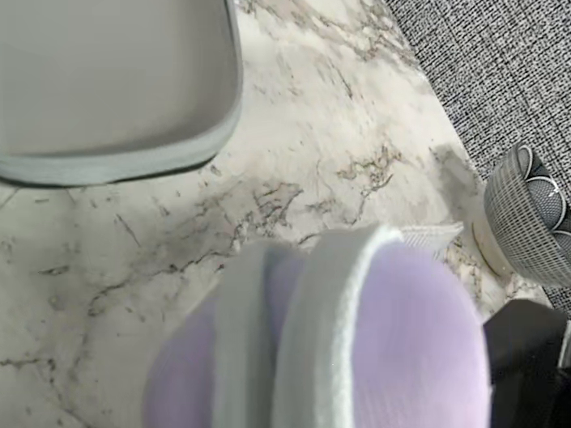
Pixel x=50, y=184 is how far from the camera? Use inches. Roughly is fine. 7 inches
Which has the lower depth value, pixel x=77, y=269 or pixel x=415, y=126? Pixel x=77, y=269
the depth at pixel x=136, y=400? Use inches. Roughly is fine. 6 inches
